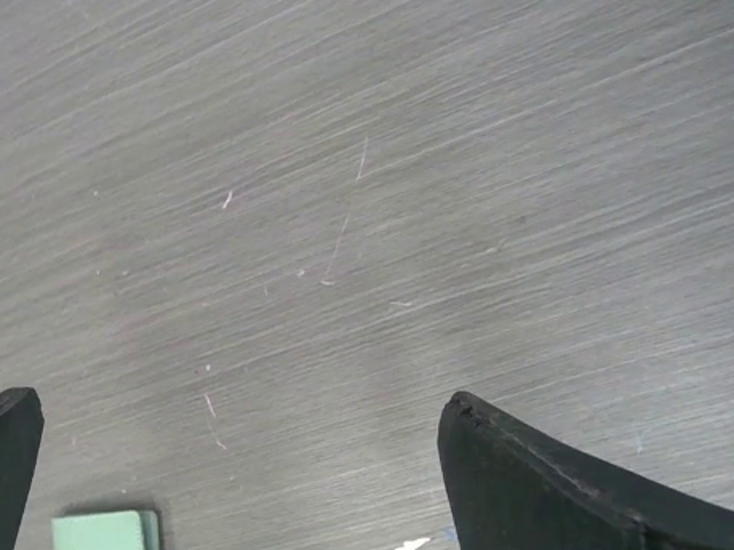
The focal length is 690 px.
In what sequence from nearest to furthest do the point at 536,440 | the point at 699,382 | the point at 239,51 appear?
the point at 536,440
the point at 699,382
the point at 239,51

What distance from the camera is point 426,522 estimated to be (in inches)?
15.99

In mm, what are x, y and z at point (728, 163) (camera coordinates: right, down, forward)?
(191, -59, 414)

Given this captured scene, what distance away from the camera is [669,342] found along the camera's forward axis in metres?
0.40

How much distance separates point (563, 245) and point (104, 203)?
11.91 inches

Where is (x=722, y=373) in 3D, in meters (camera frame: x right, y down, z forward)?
(0.184, 0.053, 0.397)

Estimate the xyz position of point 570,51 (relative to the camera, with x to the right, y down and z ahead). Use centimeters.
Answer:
(11.5, -12.9, 43.7)

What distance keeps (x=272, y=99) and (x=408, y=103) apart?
0.09m

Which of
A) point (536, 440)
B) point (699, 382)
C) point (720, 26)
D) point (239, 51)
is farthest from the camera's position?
point (239, 51)

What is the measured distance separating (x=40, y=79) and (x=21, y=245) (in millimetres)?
128

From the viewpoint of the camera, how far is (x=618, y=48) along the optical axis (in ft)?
1.42

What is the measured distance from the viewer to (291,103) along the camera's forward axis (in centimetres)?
46.2

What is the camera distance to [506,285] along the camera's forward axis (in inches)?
16.59

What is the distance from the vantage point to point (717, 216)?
0.41 metres

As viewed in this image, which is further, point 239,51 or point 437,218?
point 239,51

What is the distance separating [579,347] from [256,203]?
21.4 cm

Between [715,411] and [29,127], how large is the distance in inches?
19.02

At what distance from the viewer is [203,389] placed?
440 millimetres

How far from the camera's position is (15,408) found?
0.408ft

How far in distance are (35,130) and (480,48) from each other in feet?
1.04

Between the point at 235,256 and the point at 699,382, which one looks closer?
the point at 699,382

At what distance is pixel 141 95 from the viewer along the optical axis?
48.2cm

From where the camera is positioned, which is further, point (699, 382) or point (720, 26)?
point (720, 26)
